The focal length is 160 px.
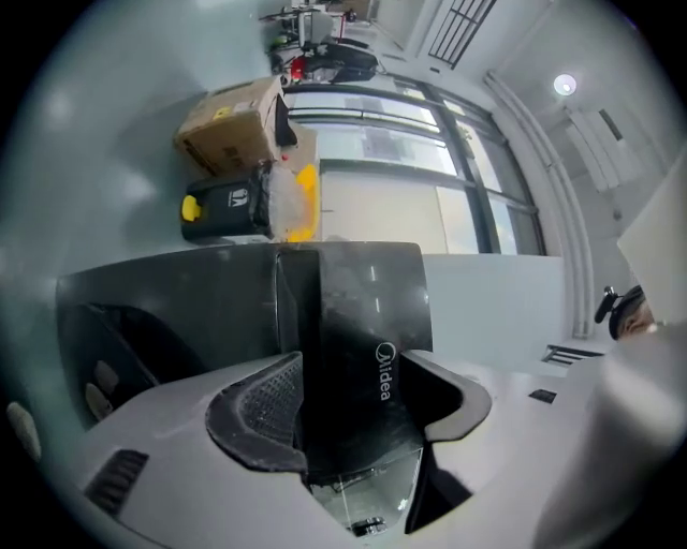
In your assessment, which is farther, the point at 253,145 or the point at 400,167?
the point at 400,167

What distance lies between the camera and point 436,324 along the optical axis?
3.495 feet

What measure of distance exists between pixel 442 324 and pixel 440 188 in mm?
1500

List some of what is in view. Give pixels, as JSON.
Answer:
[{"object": "detergent drawer", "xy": [354, 312]}]

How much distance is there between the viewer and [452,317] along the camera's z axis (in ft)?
3.560

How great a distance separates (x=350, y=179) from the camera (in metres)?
1.469

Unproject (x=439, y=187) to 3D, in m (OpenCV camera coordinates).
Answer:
(1.062, -0.974, 1.606)

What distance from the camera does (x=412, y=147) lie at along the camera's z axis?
158.3 centimetres

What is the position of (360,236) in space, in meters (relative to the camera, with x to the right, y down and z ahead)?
(0.115, -0.311, 1.411)

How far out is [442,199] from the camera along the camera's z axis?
1.589 m

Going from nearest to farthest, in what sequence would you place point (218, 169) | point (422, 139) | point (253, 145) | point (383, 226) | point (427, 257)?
1. point (253, 145)
2. point (218, 169)
3. point (427, 257)
4. point (383, 226)
5. point (422, 139)

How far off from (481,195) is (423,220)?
960 millimetres

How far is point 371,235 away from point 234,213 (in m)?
1.084

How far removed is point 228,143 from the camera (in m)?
0.550

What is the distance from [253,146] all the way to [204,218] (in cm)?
42.2

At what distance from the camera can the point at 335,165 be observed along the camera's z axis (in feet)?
4.580

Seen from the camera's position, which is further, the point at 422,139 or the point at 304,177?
the point at 422,139

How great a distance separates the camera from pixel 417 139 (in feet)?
5.297
